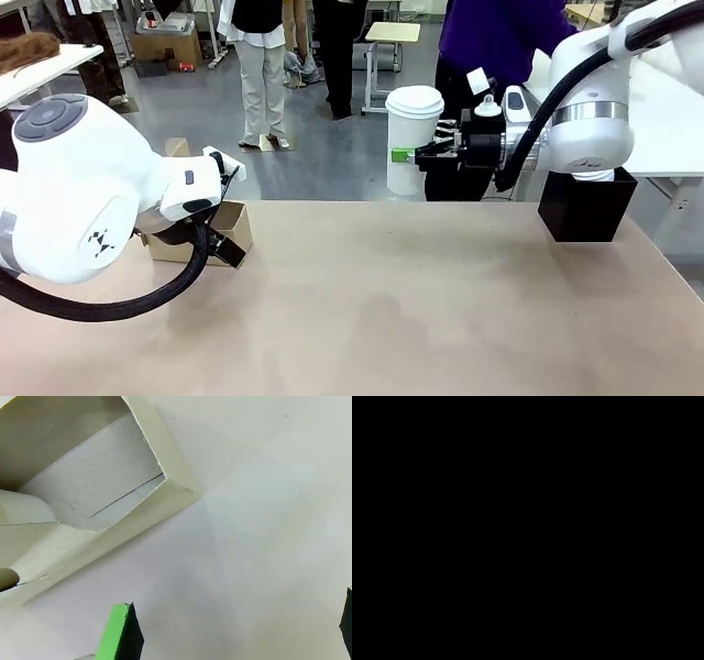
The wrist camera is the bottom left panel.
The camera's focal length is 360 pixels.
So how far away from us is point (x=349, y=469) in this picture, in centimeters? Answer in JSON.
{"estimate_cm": 21.9}

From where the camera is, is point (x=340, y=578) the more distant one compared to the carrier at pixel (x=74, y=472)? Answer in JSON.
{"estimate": false}

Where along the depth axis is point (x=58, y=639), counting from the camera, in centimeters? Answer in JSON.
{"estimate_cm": 27.2}

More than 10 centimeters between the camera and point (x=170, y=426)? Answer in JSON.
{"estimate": true}

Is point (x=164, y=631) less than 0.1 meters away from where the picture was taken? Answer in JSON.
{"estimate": false}

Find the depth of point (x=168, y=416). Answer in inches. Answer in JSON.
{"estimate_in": 10.0}

